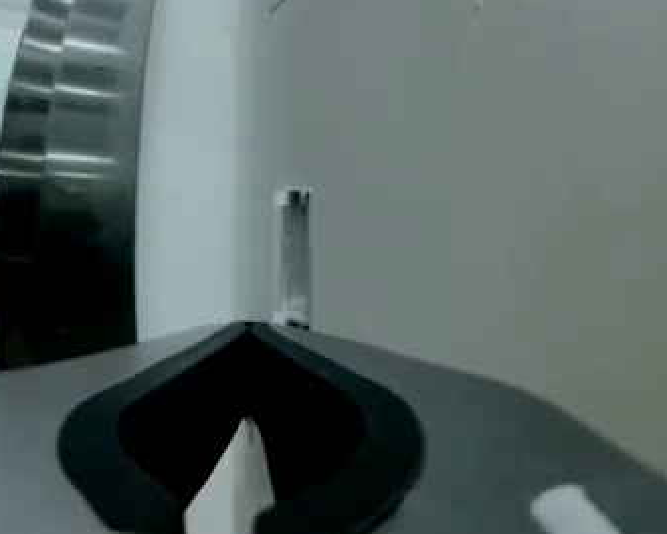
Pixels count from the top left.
If I'm looking through this camera, how far away is the point at column 414, row 62 in mm? No need to be exact. -> 131mm
Distance from camera: which is greater, the point at column 99, row 242 or the point at column 525, row 56? -> the point at column 99, row 242
How far does the point at column 379, row 64 lie from the point of view of this shot in mm? No need to be exact. -> 146mm
